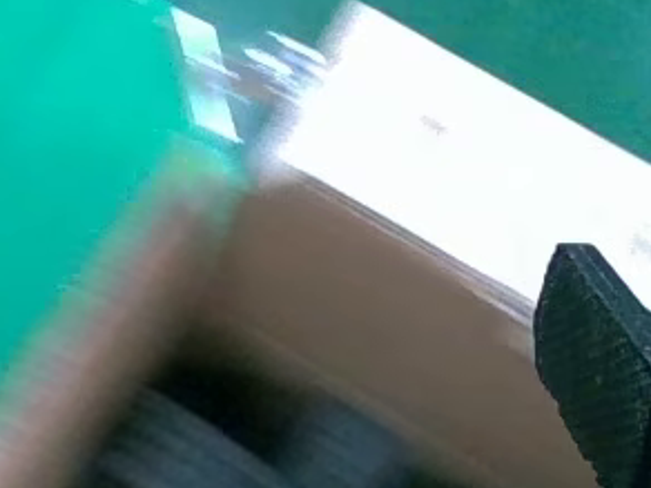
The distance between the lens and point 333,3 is 54.2cm.
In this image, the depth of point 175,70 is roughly 51.8cm.
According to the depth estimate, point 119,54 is 51.5cm from the camera.
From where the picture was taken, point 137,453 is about 37.6cm away.
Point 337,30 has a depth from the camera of 53.8cm.
